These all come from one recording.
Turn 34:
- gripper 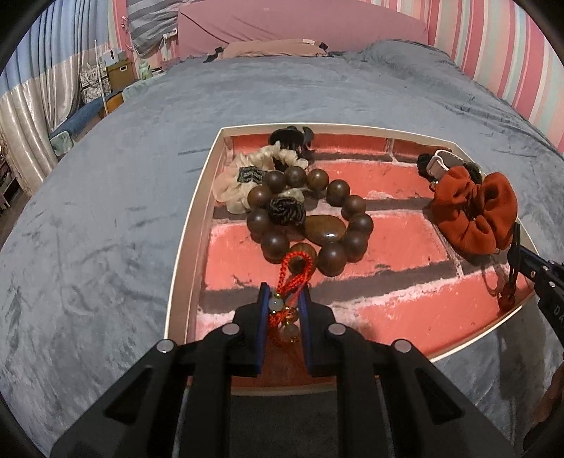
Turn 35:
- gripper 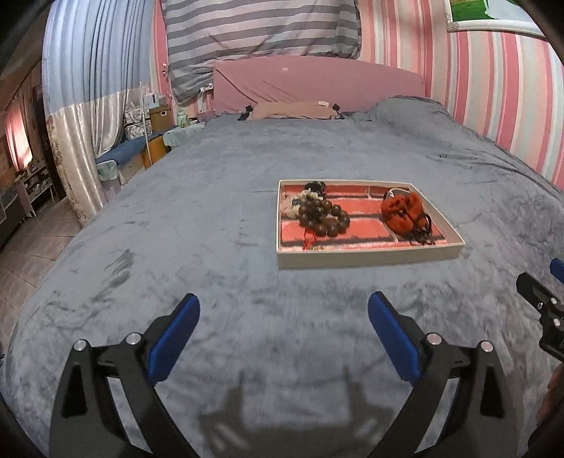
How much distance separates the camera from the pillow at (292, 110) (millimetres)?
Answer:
approximately 1504mm
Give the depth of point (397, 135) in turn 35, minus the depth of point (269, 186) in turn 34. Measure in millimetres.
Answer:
904mm
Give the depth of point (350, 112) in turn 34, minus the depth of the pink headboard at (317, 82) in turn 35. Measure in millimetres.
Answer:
-1191mm
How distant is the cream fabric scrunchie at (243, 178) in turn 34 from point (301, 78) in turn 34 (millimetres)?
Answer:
approximately 508mm
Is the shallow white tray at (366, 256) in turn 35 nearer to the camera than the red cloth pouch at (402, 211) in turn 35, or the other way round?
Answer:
the shallow white tray
